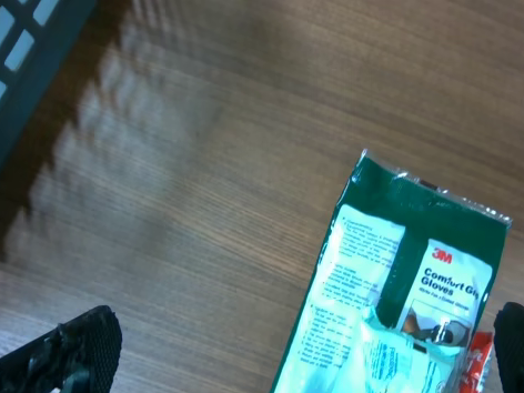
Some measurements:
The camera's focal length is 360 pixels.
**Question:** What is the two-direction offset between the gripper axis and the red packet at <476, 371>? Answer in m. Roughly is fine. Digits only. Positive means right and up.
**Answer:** (0.12, -0.14)

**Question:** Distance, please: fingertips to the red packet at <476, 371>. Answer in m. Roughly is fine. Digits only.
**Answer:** 0.21

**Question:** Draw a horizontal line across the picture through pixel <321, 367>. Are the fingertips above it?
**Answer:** yes

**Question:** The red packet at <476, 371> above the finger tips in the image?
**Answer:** no

